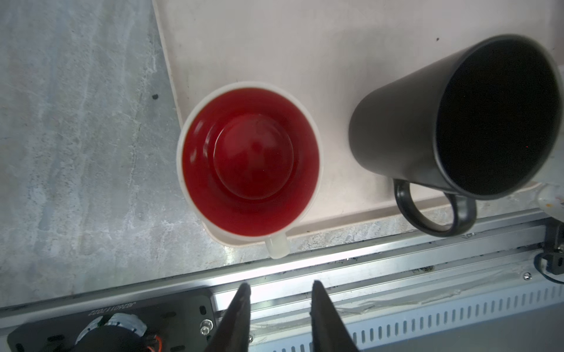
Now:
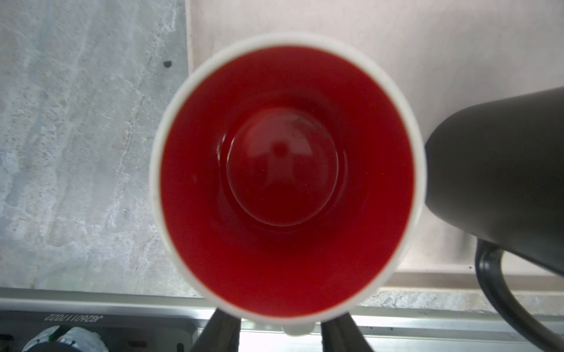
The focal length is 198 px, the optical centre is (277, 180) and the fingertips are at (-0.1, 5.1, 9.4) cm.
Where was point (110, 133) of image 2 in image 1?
[118, 156]
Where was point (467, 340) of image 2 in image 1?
[407, 253]
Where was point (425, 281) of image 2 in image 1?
[368, 216]
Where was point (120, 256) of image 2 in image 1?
[142, 251]
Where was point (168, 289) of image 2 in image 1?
[185, 268]
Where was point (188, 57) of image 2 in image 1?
[172, 90]
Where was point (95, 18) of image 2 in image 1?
[92, 71]
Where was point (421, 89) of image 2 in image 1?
[339, 83]
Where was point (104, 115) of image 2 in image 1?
[111, 143]
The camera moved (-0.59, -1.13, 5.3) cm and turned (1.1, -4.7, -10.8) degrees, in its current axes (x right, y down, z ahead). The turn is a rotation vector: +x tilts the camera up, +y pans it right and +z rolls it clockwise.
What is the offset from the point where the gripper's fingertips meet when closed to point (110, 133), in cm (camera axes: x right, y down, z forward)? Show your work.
Same point in image 1: (118, 156)
Lens distortion: small
Without the rotation = (118, 156) rotated by (-1.1, 4.7, 10.8) degrees = (150, 135)
Disparity in x = 150 - 110 = 40 px
Pixels from centre = 150 - 277 = -127 px
Depth = (focal length * move right - pixels from centre * move ahead) / disparity = (198 * (-0.59) - (-127) * 5.3) / 40 = (-116.82 - (-673.1)) / 40 = 556.28 / 40 = 13.9 cm
Right of the camera ≈ -11.8 cm
Down from the camera ≈ -3.1 cm
From the fingertips = (right, down, depth) - fingertips = (-11.8, -3.1, 13.9) - (-0.1, 5.1, 9.4) = (-11.7, -8.2, 4.5) cm
If I closed now, would that point be between the fingertips? no
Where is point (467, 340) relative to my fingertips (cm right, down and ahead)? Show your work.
Same point in image 1: (407, 253)
Lens distortion: small, but non-square pixels can throw off triangulation
Depth ≈ 16.6 cm
Right of the camera ≈ 16.0 cm
Down from the camera ≈ 12.5 cm
From the fingertips = (right, down, depth) - fingertips = (16.0, 12.5, 16.6) - (-0.1, 5.1, 9.4) = (16.1, 7.4, 7.2) cm
If I closed now, would that point be between the fingertips? no
